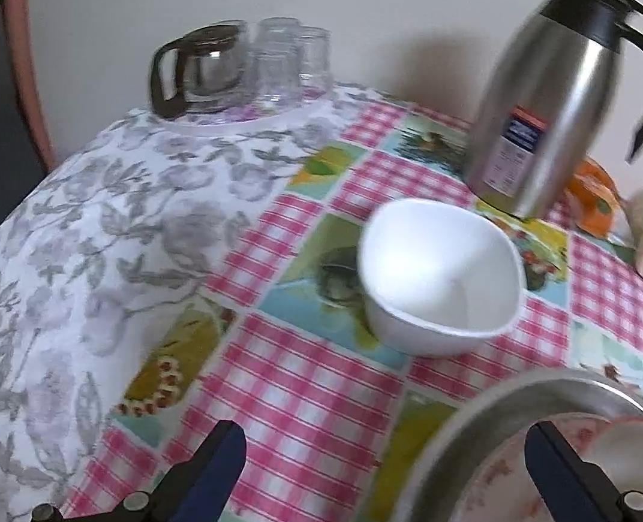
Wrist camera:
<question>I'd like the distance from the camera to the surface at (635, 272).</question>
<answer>32 centimeters.</answer>
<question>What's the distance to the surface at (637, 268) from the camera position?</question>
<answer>It's roughly 31 centimeters from the lens.</answer>
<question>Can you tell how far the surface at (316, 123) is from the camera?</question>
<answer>Looks like 45 centimeters.</answer>
